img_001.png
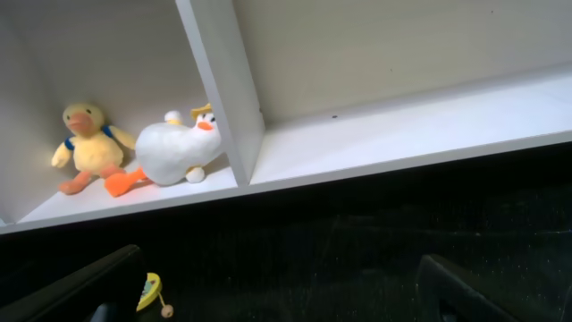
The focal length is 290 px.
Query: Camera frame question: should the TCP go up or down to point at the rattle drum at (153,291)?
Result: down
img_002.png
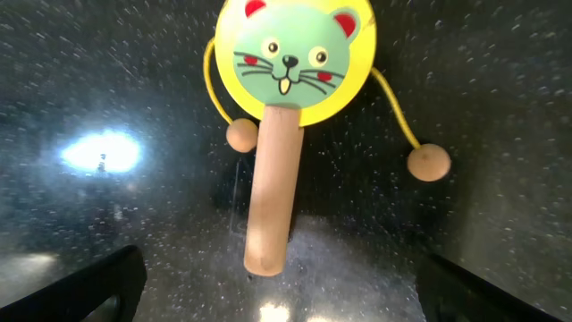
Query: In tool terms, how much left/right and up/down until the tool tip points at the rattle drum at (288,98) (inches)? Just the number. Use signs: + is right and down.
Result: 0.0, -2.0
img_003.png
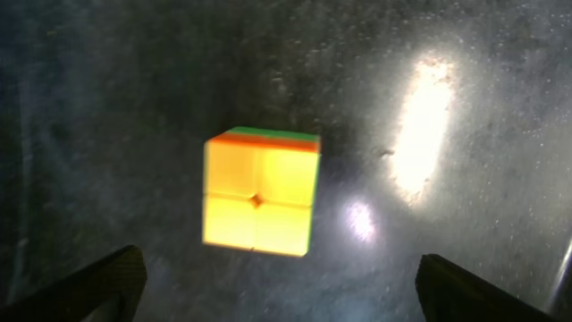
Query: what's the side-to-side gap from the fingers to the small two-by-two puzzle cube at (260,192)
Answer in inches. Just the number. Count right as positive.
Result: -0.5
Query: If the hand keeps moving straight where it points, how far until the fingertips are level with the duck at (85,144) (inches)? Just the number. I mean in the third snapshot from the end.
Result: 11.9
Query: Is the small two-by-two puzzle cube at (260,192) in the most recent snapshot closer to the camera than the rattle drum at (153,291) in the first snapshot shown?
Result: yes
